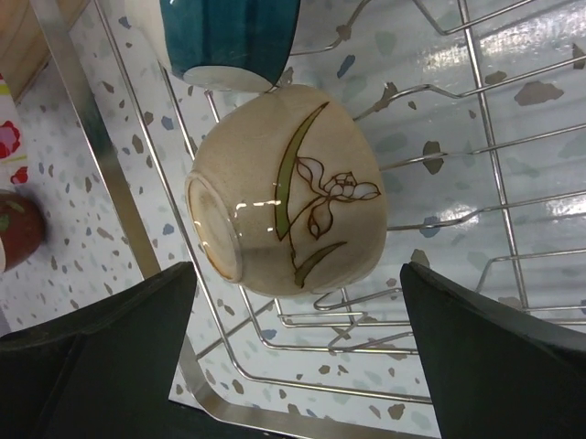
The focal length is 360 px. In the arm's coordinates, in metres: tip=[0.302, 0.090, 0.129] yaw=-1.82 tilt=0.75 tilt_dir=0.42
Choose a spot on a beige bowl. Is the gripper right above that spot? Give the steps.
Beige bowl: at (287, 200)
Spot straight below the gripper: (305, 262)
Offset right in the picture ≈ -0.006 m
Offset up in the picture ≈ 0.027 m
Picture right, in the arm's axes = (cos(yaw), sin(yaw)) = (cos(-1.82), sin(-1.82)) = (-0.247, -0.969)
Picture up, in the arm's axes = (-sin(yaw), cos(yaw)) = (0.969, -0.247)
Move = offset right × picture right + offset up × picture up = -0.006 × (-0.247, -0.969) + 0.027 × (0.969, -0.247) = (0.028, -0.001) m
Target = tip + move = (0.302, 0.090) + (0.028, -0.001) = (0.330, 0.089) m
Length of the move = √(0.028² + (-0.001)²) = 0.028 m
Lined up (within 0.02 m)? 0.028 ≥ 0.02, so no
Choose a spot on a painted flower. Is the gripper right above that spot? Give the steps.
Painted flower: at (342, 189)
Spot straight below the gripper: (305, 262)
Offset right in the picture ≈ 0.011 m
Offset up in the picture ≈ 0.031 m
Picture right, in the arm's axes = (cos(yaw), sin(yaw)) = (cos(-1.82), sin(-1.82)) = (-0.247, -0.969)
Picture up, in the arm's axes = (-sin(yaw), cos(yaw)) = (0.969, -0.247)
Move = offset right × picture right + offset up × picture up = 0.011 × (-0.247, -0.969) + 0.031 × (0.969, -0.247) = (0.027, -0.018) m
Target = tip + move = (0.302, 0.090) + (0.027, -0.018) = (0.329, 0.072) m
Length of the move = √(0.027² + (-0.018)²) = 0.032 m
Lined up (within 0.02 m)? 0.032 ≥ 0.02, so no
